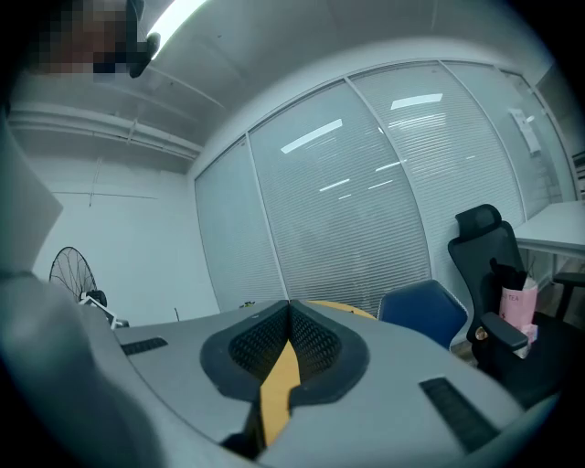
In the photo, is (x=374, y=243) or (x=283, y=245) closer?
(x=374, y=243)

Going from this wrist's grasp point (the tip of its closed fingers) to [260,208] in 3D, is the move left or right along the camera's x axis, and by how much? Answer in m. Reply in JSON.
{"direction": "left", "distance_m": 0.252}

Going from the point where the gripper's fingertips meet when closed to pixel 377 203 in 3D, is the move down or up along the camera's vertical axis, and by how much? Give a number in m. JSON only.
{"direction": "up", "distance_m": 0.255}

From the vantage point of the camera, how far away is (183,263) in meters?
1.573

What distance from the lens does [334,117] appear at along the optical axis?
90.7cm

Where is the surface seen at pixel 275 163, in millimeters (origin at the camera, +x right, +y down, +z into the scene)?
(-121, -639, 1169)

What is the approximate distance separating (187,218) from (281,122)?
1.826 metres

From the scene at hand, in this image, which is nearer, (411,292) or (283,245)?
(411,292)

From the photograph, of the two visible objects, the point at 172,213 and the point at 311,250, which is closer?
the point at 311,250

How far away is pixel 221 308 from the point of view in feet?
5.341

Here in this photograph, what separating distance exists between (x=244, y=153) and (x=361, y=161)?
46.15 inches

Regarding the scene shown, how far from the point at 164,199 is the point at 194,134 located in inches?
53.58

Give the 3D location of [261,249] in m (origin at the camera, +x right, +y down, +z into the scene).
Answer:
(-0.251, 0.153, 1.259)

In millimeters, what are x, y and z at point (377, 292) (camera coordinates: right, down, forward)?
(619, 414, 821)

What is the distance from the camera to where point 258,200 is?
4.140ft

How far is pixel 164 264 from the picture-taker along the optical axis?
138.1cm

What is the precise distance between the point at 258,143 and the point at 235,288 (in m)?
1.602

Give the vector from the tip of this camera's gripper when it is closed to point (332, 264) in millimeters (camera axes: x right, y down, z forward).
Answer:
(324, 175, 867)

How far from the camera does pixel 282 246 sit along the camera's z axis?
115.9 centimetres

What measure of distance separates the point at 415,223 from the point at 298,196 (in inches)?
33.92

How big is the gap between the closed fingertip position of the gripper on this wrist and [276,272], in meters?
1.129

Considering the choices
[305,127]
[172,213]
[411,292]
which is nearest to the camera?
[411,292]

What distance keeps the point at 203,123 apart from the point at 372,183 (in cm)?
275.2

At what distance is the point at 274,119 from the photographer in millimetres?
1165

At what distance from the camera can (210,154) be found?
5.396ft

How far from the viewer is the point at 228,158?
1472 mm

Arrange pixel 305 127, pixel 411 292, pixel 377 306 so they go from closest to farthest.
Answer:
pixel 411 292 < pixel 377 306 < pixel 305 127
